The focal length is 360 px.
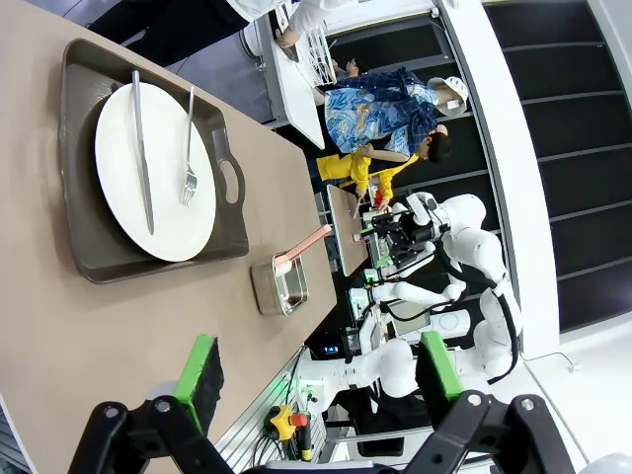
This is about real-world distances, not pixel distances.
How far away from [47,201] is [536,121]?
203.60 inches

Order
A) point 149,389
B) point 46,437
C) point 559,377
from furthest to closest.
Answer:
point 559,377, point 149,389, point 46,437

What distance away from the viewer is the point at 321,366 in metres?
1.174

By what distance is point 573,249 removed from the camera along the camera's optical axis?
4.061 m

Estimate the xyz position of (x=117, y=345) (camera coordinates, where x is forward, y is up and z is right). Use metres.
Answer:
(0.340, -0.112, -0.216)

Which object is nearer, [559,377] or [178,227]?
[178,227]

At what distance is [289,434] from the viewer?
0.883m

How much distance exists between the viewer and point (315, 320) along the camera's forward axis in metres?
1.026

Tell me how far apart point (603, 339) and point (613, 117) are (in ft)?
10.518

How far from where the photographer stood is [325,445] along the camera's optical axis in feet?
4.230

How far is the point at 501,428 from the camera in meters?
0.090

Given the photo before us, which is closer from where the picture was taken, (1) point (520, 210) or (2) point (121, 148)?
(2) point (121, 148)

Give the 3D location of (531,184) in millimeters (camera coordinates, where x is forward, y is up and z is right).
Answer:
(4031, 760, 2815)

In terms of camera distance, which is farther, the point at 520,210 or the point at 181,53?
the point at 520,210

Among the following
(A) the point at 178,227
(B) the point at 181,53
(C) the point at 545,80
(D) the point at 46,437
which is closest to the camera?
(D) the point at 46,437

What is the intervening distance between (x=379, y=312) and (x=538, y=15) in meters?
4.908

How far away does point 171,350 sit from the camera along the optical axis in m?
0.426

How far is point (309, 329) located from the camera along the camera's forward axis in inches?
37.78

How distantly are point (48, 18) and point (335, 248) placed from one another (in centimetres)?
202.4

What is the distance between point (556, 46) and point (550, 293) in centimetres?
354.9

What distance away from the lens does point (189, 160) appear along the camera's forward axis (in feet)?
1.694

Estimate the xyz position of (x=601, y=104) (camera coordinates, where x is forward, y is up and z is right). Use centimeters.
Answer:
(371.4, 201.0, 416.4)

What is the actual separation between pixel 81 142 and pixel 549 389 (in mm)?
4551
